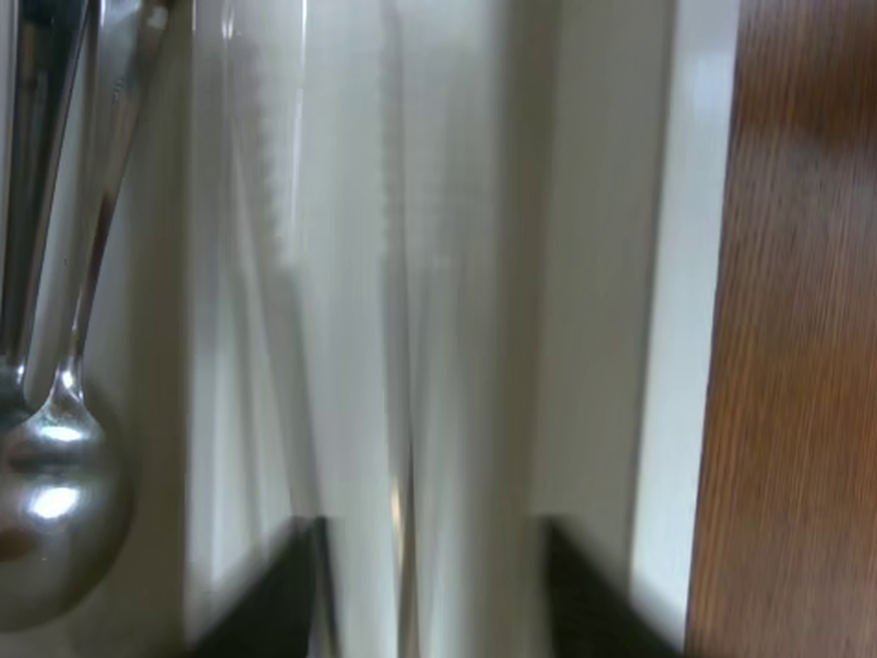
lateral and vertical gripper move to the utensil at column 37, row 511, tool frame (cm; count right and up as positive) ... (-10.2, -3.6)
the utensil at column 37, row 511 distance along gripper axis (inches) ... 1.8
